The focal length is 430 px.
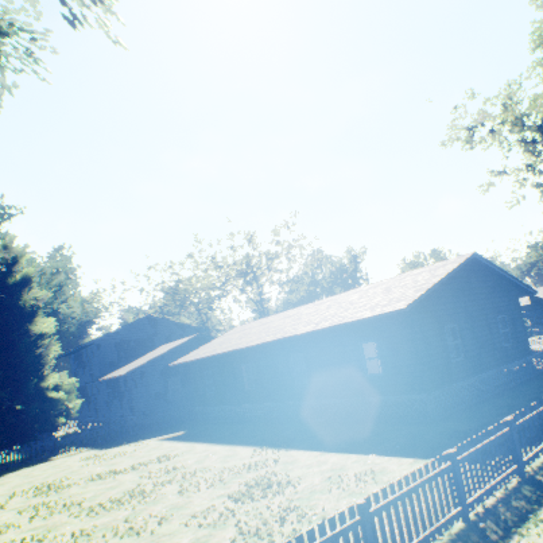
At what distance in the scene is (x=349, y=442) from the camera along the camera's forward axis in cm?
1519

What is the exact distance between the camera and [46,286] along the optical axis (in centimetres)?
4329

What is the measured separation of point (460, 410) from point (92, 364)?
36.4 meters

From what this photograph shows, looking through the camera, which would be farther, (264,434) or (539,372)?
(539,372)

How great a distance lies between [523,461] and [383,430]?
721 cm

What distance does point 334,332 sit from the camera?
20.1m

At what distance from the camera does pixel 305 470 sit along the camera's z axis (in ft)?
41.7

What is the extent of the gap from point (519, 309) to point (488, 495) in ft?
57.7

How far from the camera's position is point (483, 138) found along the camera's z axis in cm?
2973

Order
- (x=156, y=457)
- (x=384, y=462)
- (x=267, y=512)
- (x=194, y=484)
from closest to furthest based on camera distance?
(x=267, y=512) → (x=384, y=462) → (x=194, y=484) → (x=156, y=457)

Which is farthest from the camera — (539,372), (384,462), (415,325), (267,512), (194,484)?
(539,372)

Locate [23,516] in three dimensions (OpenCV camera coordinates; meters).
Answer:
(-8.05, 8.13, 14.42)

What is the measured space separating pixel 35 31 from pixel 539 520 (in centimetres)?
2995

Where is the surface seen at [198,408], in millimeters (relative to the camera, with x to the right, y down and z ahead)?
(-5098, 10093, 31091)

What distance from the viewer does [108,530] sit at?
11109 millimetres

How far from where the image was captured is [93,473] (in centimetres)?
1958

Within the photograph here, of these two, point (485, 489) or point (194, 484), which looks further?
point (194, 484)

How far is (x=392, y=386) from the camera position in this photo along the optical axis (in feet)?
56.9

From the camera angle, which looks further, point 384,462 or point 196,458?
point 196,458

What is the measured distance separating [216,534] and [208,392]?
21410 mm

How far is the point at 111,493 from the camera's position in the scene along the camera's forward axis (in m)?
15.0

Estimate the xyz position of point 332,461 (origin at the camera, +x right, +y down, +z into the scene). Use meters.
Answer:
(1.97, 6.11, 13.12)

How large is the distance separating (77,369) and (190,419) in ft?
67.0
